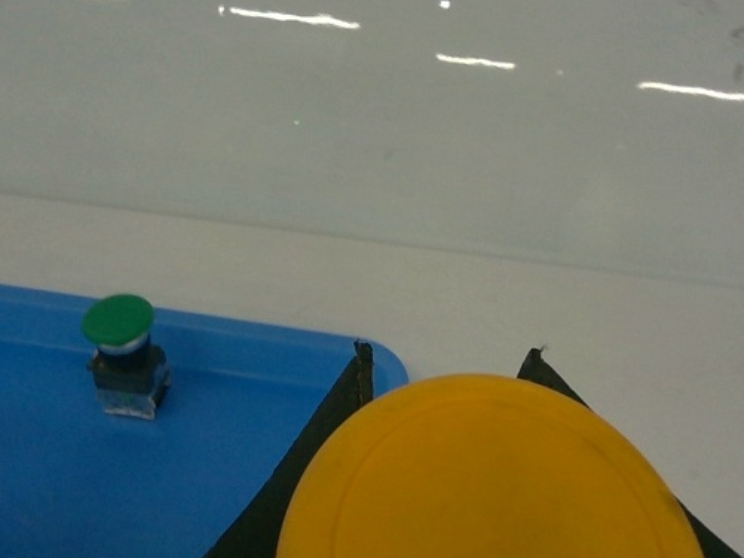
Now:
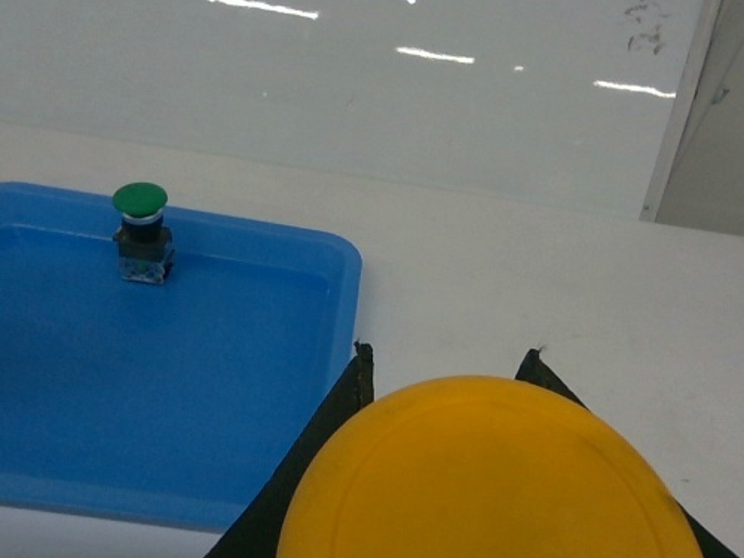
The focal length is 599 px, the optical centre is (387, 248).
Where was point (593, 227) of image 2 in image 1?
[693, 301]
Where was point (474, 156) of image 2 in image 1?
[541, 215]
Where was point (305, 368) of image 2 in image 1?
hidden
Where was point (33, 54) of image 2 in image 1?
[17, 111]
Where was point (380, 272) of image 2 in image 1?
hidden
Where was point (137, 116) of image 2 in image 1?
[138, 178]
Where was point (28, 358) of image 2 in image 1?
out of view
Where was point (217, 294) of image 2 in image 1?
[223, 429]
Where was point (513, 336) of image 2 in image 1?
hidden
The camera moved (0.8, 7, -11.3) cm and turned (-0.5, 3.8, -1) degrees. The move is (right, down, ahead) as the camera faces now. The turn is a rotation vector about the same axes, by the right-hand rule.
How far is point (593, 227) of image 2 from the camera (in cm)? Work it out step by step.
Match in image 1: (693, 301)
Lens distortion: small
Corrected for the turn = (693, 301) rotated by (0.5, -3.8, 1) degrees = (643, 299)
Disparity in y = 299 − 227 = 72 px
Pixels from centre = 299 − 248 = 51 px
Depth = (focal length × move down − pixels from centre × move ahead) ÷ disparity = (599 × 7 − 51 × (-11.3)) ÷ 72 = (4193 − (-576.3)) ÷ 72 = 4769.3 ÷ 72 = 66.2 cm
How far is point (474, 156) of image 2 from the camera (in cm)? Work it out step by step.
Match in image 1: (541, 215)
Lens distortion: small
Corrected for the turn = (541, 215) rotated by (0.5, -3.8, 1) degrees = (500, 213)
Disparity in y = 213 − 156 = 57 px
Pixels from centre = 213 − 248 = -35 px
Depth = (focal length × move down − pixels from centre × move ahead) ÷ disparity = (599 × 7 − (-35) × (-11.3)) ÷ 57 = (4193 − 395.5) ÷ 57 = 3797.5 ÷ 57 = 66.6 cm
